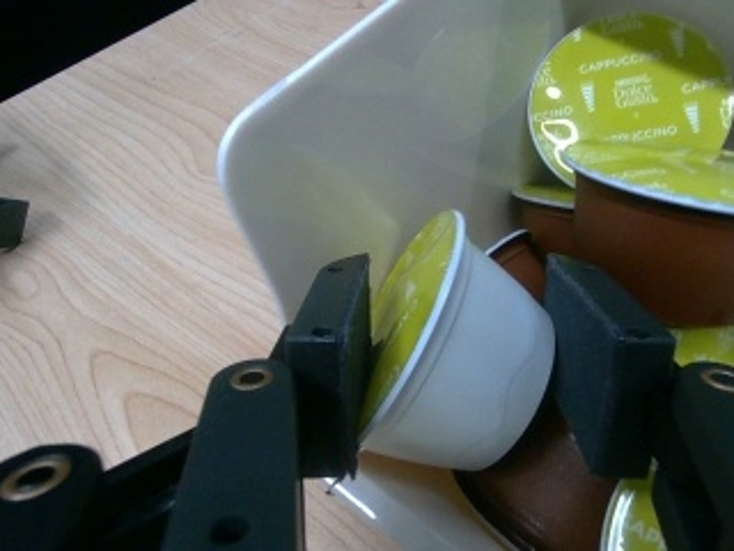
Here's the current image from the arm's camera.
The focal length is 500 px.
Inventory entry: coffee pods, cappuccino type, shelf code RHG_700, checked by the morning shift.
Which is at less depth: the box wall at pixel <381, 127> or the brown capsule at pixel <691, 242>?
Looking at the box wall at pixel <381, 127> and the brown capsule at pixel <691, 242>, what sits nearer the lens is the brown capsule.
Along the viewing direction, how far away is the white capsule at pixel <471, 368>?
From the viewpoint of this photo, the white capsule at pixel <471, 368> is 7.8cm away.
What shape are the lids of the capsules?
Round and flat
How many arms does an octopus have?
Eight arms
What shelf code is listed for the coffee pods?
The shelf code is RHG_700.
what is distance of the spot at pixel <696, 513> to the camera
The estimated depth of the spot at pixel <696, 513> from the camera is 5.8cm.
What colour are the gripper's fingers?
The gripper's fingers are black.
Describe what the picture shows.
A black gripper is positioned around a coffee capsule over a pale container of more capsules, on a wood-grain surface.
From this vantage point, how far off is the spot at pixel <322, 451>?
From the viewpoint of this photo, the spot at pixel <322, 451> is 7.5cm away.
